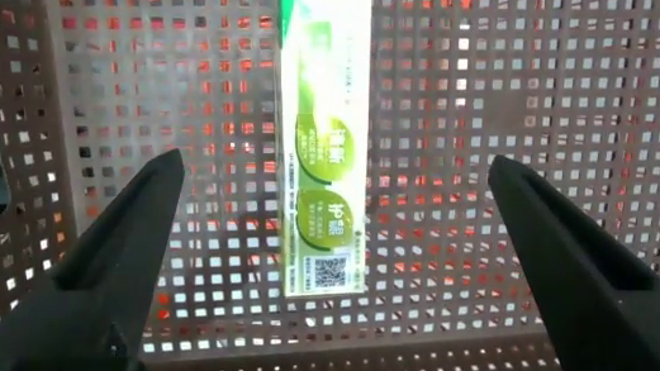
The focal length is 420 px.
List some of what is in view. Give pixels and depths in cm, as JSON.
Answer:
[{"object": "box", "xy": [322, 141], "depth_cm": 18.2}]

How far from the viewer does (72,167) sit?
220 mm

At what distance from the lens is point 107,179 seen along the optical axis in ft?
0.737

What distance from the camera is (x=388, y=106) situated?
0.777ft

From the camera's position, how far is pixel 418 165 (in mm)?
247

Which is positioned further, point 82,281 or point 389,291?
point 389,291

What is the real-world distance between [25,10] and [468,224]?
264 mm

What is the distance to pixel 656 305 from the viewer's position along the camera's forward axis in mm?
76

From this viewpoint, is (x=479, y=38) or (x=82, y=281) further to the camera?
(x=479, y=38)

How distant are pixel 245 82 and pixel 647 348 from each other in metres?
0.199

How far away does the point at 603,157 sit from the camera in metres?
0.265

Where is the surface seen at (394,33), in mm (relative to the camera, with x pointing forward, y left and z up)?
(228, -35, 84)

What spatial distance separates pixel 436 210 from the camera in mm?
256

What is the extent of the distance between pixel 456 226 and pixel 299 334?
11.8 centimetres

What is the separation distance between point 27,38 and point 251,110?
0.368 ft

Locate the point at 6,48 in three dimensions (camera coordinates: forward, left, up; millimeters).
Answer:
(179, 146, 62)

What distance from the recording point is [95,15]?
205 millimetres

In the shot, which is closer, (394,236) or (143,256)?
(143,256)
